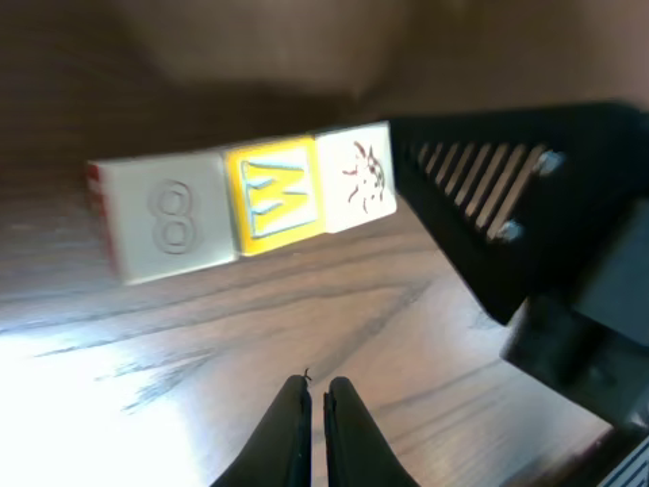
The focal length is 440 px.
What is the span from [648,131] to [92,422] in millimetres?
182

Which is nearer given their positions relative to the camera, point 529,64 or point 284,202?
point 284,202

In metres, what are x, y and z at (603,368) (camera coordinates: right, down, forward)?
(0.065, 0.029, 0.102)

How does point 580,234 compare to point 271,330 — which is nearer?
point 580,234

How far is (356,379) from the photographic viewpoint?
8.01 inches

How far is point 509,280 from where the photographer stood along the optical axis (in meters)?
0.12

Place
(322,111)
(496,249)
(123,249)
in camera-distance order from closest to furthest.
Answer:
(123,249), (496,249), (322,111)

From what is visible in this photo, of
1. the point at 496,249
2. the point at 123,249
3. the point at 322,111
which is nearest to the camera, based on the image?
the point at 123,249

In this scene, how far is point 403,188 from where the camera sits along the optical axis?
0.15 meters

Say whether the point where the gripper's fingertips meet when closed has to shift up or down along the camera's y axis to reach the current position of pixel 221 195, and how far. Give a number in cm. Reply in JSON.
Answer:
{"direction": "up", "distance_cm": 4.7}

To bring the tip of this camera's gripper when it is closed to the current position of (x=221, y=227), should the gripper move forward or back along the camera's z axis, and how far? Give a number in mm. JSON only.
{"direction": "forward", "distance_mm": 26}

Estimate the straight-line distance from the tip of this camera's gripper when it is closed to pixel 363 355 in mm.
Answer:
111

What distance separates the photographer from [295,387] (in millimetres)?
86

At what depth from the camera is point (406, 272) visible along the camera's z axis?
0.21 meters

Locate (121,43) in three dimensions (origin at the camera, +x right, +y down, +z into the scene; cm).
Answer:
(-5.9, -5.8, 12.6)

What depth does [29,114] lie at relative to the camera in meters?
0.12

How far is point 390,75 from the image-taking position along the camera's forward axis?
184 mm

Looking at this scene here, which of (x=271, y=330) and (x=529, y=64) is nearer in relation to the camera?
(x=271, y=330)

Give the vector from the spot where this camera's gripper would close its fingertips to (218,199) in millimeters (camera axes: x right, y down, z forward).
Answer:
(-27, -46, 25)

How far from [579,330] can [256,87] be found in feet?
0.40

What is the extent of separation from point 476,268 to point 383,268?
0.07 meters

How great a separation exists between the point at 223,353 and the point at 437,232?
0.290ft

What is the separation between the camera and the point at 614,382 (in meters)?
0.10

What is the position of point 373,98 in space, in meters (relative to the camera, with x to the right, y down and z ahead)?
(0.020, -0.060, 0.181)

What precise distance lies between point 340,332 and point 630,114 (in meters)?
0.13

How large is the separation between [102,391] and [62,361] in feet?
0.05

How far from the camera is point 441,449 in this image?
25.1cm
